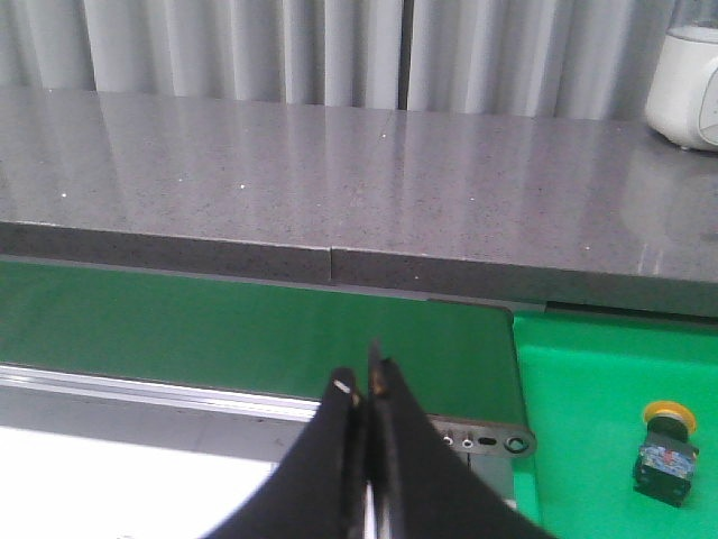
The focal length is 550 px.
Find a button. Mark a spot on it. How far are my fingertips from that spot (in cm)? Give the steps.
Where the fingertips would meet: at (369, 408), depth ≈ 11.7 cm
Button: at (666, 450), depth ≈ 42.2 cm
Forward = object depth − fingertip depth = 42.2 − 11.7 = 30.5 cm
Right of the fingertips ≈ 23.3 cm
Down from the fingertips ≈ 11.5 cm
Total distance = √(forward² + right² + down²) = √(30.5² + 23.3² + 11.5²) = 40.1 cm
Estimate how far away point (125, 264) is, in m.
0.61
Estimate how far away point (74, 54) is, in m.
1.22
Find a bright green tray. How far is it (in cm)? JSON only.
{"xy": [585, 428], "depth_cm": 48.7}
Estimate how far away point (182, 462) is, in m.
0.45
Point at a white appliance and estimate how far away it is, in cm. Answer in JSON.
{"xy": [687, 90], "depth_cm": 85.9}
